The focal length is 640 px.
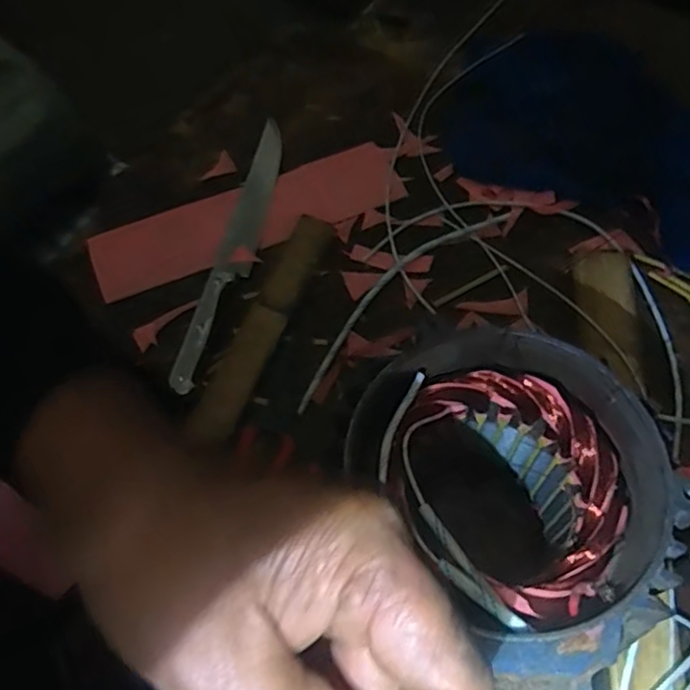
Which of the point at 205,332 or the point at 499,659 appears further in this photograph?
the point at 205,332

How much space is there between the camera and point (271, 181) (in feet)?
1.86

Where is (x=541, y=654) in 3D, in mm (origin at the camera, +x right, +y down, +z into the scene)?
(75, 118, 242)

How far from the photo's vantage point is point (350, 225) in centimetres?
53.9

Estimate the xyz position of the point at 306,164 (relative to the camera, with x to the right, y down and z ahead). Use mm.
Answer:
(-35, -164, 578)

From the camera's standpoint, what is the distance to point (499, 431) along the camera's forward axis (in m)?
0.34

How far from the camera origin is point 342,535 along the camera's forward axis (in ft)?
0.53

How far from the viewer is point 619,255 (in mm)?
510

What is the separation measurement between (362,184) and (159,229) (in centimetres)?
18.0

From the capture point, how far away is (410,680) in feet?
0.51

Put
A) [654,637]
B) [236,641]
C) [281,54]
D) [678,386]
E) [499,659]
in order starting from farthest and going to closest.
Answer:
[281,54]
[678,386]
[654,637]
[499,659]
[236,641]

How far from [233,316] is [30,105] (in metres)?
0.41

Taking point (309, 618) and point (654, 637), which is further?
point (654, 637)

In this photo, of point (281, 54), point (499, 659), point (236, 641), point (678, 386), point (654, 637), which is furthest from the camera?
point (281, 54)

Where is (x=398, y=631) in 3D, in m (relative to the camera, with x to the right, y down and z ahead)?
(0.013, 0.071, 0.157)

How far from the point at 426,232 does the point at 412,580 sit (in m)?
0.41

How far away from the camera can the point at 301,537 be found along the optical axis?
16.1 cm

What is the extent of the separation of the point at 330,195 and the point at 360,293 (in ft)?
0.34

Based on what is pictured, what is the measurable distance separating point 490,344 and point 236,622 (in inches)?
7.79

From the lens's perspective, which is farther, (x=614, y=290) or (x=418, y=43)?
(x=418, y=43)

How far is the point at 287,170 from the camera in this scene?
574 mm

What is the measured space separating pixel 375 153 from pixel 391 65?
0.12 m

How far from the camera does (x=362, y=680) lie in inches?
6.68
